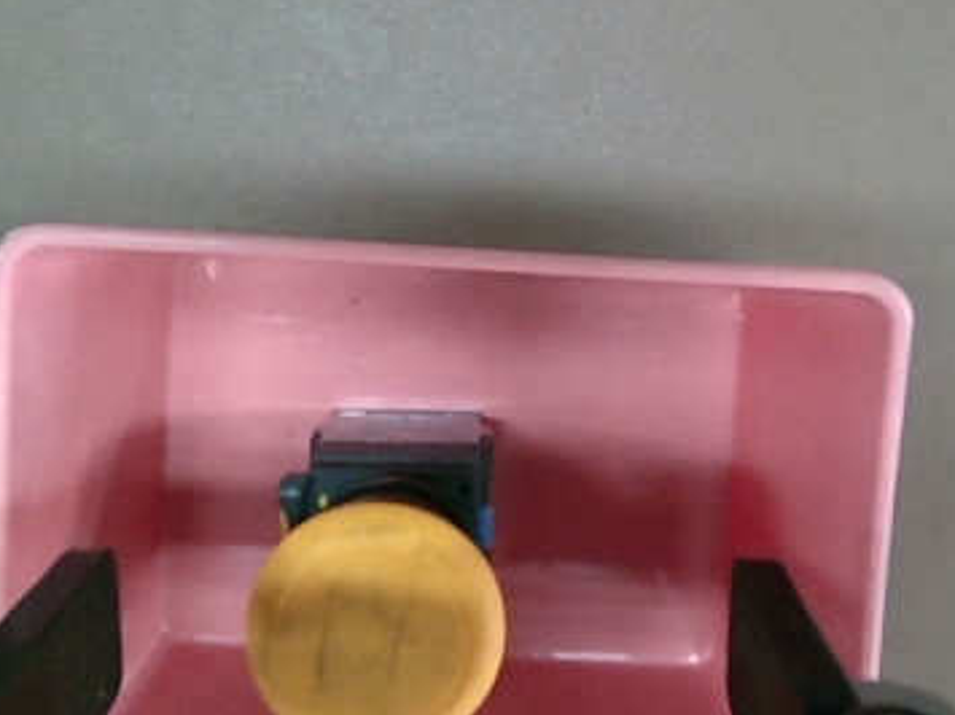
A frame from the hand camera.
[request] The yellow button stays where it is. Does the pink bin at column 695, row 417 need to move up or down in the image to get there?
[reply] Down.
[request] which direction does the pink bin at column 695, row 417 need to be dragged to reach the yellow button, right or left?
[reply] Left.
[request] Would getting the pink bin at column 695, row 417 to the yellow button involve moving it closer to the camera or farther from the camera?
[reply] Closer.
